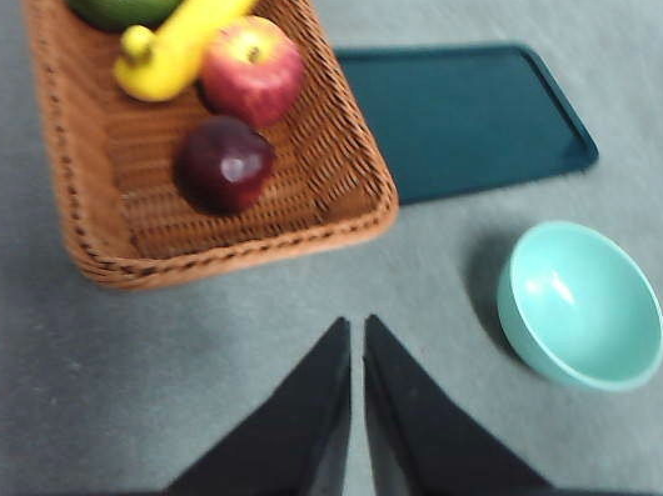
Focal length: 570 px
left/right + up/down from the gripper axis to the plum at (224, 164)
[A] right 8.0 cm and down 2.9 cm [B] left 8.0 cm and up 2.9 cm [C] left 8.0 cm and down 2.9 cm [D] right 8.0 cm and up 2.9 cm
C
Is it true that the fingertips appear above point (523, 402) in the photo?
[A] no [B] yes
B
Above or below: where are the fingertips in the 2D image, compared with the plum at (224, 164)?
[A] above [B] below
B
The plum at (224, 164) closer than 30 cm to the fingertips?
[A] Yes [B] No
A
